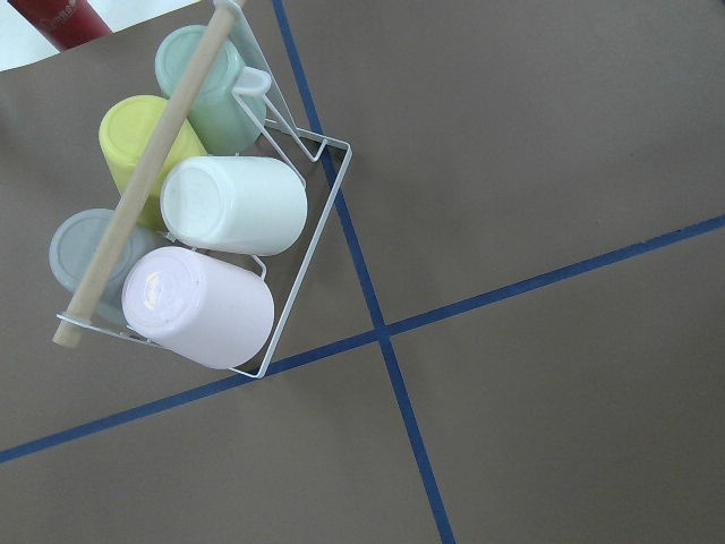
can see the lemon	No
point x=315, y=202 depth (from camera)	48.7 cm
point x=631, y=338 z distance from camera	42.8 cm
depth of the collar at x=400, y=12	Not visible
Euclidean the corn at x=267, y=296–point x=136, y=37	Not in the image
